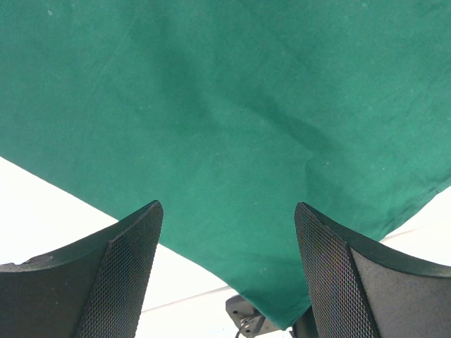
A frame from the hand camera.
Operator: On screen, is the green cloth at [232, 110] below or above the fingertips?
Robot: above
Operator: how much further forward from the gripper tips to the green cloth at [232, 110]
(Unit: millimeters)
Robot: 96 millimeters
